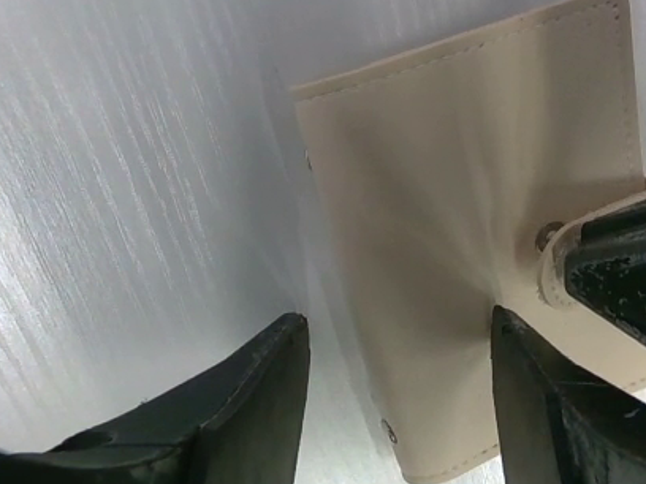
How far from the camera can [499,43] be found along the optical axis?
0.423ft

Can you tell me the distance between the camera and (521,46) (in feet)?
0.43

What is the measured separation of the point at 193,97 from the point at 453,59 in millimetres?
55

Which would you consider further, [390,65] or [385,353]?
[385,353]

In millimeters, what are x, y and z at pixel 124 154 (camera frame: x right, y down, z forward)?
(-41, -18, 134)

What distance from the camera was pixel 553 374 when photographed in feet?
0.32

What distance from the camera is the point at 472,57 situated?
129 millimetres

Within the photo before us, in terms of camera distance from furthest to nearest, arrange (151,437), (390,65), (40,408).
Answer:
(40,408), (390,65), (151,437)

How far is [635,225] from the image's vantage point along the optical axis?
113 millimetres

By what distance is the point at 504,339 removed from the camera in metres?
0.12

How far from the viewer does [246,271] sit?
146 mm

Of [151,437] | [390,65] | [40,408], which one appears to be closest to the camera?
[151,437]

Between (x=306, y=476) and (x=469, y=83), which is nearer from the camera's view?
(x=469, y=83)

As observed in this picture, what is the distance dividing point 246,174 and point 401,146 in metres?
0.04

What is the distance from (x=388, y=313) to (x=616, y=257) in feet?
0.18

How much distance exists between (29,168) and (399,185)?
0.250ft

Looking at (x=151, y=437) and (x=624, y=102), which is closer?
(x=151, y=437)

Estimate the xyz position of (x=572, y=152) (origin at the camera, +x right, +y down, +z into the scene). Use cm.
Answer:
(5.9, -2.1, 14.0)

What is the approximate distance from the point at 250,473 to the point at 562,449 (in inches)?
1.82

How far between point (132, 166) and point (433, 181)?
0.212ft

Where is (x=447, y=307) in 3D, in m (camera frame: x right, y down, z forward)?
(0.030, 0.016, 0.147)

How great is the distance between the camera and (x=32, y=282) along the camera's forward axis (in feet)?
0.46

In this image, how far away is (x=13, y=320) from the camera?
14.0 cm
